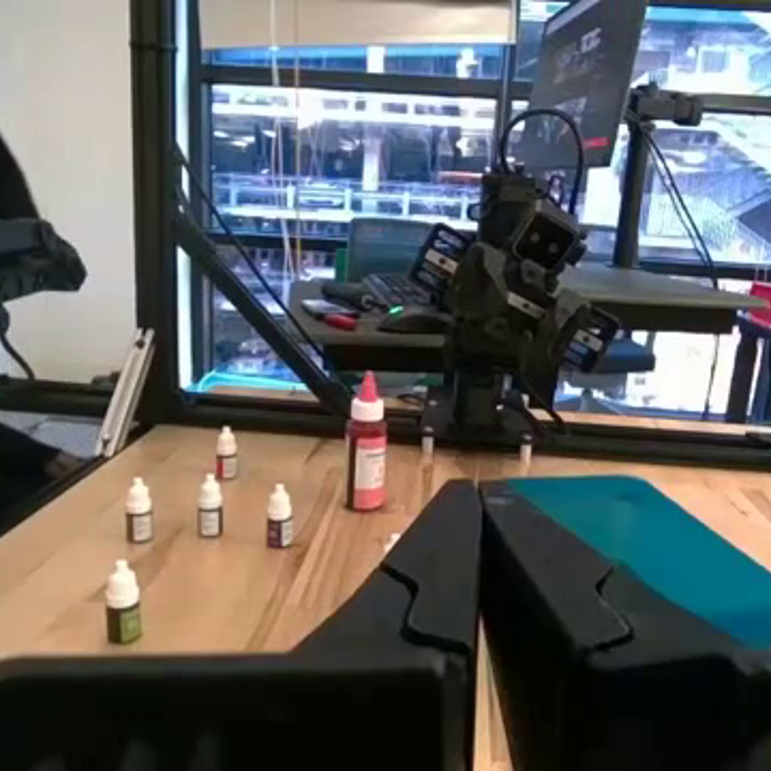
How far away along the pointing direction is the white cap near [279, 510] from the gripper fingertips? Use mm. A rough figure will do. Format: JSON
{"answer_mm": 359}

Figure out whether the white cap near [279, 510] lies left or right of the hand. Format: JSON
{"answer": "left"}

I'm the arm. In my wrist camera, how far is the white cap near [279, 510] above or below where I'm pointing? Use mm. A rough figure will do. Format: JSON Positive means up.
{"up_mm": -214}

